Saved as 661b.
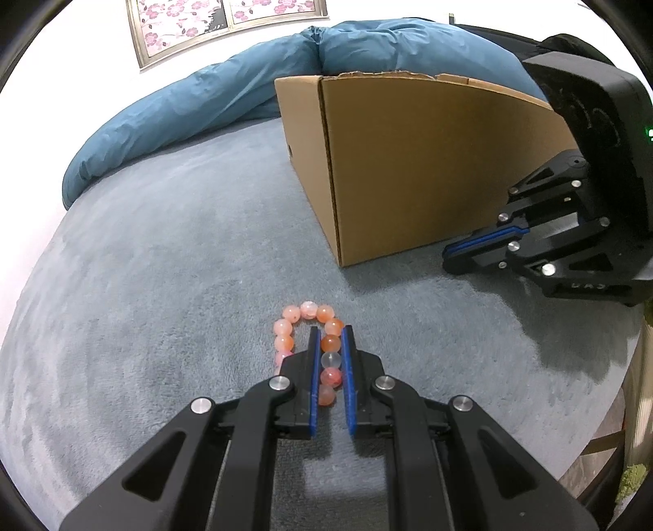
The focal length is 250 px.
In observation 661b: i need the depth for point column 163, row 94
Around 392 mm.
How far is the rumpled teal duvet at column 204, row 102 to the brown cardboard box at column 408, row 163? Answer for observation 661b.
About 551 mm apart.
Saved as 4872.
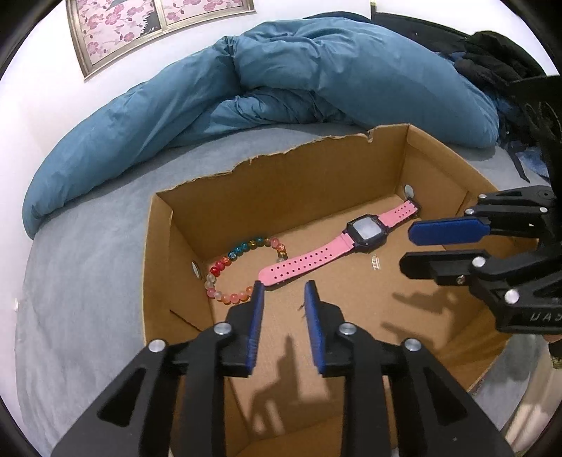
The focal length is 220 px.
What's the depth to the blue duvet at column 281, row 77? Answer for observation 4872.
It's 343 mm away.
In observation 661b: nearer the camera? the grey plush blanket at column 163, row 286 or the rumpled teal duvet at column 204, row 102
The grey plush blanket sits closer.
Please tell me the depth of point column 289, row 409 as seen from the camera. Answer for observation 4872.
Approximately 141 mm.
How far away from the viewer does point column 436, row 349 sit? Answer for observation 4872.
About 149 mm.
